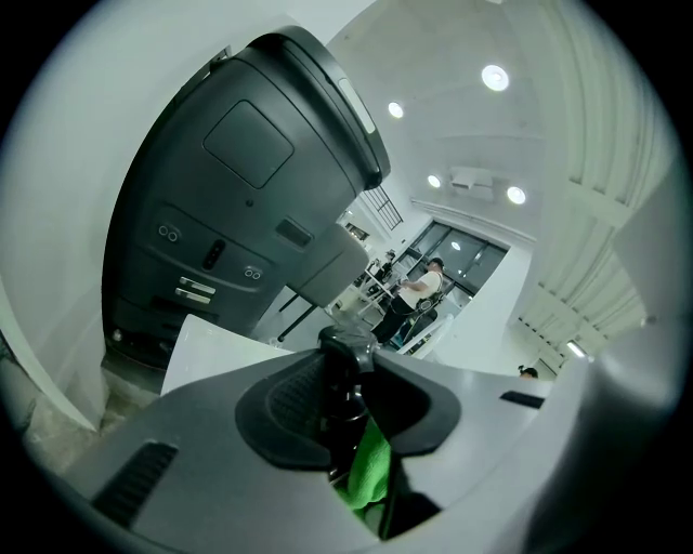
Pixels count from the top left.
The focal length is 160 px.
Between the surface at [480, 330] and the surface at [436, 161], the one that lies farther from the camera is the surface at [436, 161].
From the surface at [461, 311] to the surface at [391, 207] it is 14 ft.
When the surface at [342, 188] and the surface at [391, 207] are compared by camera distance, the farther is the surface at [391, 207].
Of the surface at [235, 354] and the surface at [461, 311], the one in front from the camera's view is the surface at [235, 354].
